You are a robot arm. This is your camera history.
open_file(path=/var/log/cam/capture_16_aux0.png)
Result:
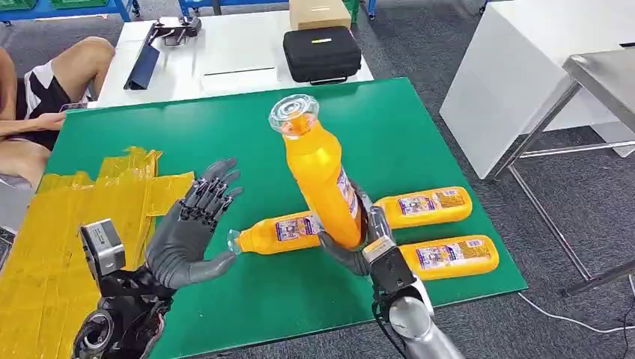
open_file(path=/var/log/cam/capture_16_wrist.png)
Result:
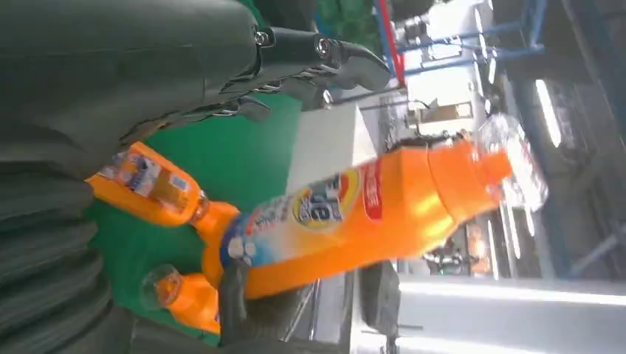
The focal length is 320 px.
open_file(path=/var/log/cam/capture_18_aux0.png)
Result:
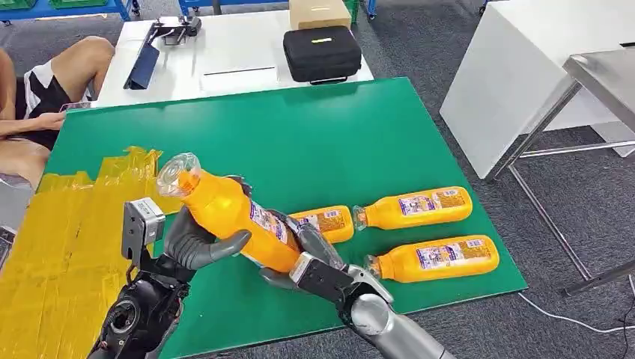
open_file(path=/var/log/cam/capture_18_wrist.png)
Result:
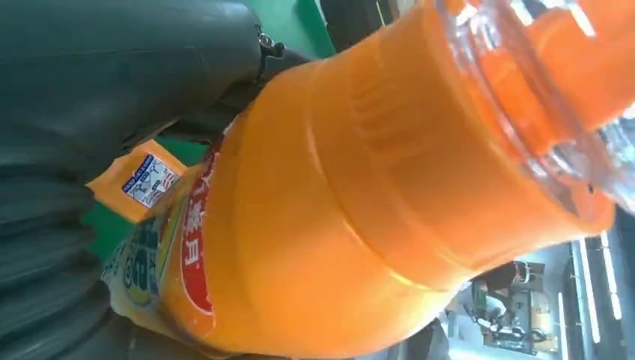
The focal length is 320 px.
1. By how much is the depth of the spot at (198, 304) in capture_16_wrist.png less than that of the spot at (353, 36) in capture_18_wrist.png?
12.6 inches
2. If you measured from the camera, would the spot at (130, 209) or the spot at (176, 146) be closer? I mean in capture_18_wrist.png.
The spot at (130, 209)
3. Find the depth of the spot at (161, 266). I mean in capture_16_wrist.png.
17.6 inches
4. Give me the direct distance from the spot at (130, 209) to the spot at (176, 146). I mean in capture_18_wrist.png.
5.1 inches
